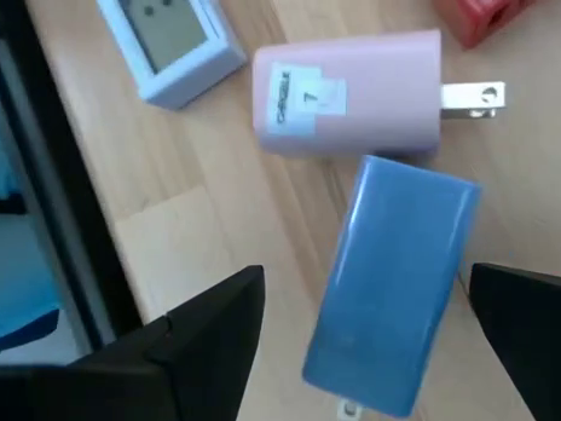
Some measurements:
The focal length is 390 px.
(1) If the gripper were lined up over the small white display seen at (172, 45) but meant to reach the pink plug seen at (350, 93), which way should it shift in the image, left or right?
A) left B) right
Solution: B
(2) Trimming one side off the image so that the small white display seen at (172, 45) is cut out, which side goes, the right or left?
A) right B) left
Solution: B
(3) Rotate this image 180 degrees: would the blue block seen at (395, 284) then appear higher than the small white display seen at (172, 45)?
A) no B) yes
Solution: B
(4) With two side-by-side cameras at this spot, which would have the bigger pixel offset between views: the pink plug seen at (350, 93) or the small white display seen at (172, 45)?
A) the pink plug B) the small white display
Solution: A
(5) Would the lens need a shorter focus distance for the small white display seen at (172, 45) than for the blue block seen at (395, 284)?
A) no B) yes
Solution: A
(6) If the arm reached for the image centre instead of the blue block seen at (395, 284), which way would it be off from the blue block seen at (395, 284), left or right?
A) right B) left
Solution: B
